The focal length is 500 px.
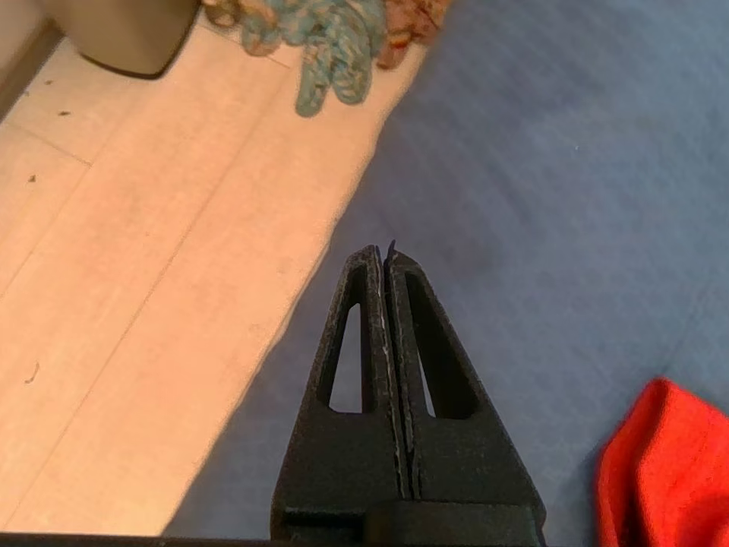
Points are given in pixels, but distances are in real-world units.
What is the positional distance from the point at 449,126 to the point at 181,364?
58.6 centimetres

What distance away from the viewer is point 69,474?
0.597 meters

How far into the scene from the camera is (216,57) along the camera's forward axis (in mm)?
756

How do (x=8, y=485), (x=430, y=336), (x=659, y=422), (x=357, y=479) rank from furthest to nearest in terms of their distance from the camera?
(x=8, y=485)
(x=659, y=422)
(x=430, y=336)
(x=357, y=479)

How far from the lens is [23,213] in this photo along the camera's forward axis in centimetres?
66.0

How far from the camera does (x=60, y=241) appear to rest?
0.659 m

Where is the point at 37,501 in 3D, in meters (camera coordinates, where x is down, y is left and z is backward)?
(0.286, 0.411, -0.587)

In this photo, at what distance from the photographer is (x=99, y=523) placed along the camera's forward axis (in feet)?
1.945

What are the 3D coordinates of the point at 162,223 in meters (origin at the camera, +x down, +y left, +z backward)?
(-0.070, 0.286, -0.682)

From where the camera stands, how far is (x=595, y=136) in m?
0.146

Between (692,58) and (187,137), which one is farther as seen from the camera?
(187,137)

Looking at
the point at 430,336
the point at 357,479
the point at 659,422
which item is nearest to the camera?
the point at 357,479

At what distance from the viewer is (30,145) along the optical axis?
0.683 m

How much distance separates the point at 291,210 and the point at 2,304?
0.410m

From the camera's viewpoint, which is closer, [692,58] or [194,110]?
[692,58]

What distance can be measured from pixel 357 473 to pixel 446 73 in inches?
5.05

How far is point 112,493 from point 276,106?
582mm

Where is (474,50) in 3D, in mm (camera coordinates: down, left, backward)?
(-70, -34, -157)

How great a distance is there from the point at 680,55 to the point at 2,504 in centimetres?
78.0

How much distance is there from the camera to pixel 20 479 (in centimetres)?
59.0

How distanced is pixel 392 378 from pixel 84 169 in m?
0.743

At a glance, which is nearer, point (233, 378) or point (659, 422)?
point (659, 422)

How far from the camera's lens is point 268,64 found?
2.506ft
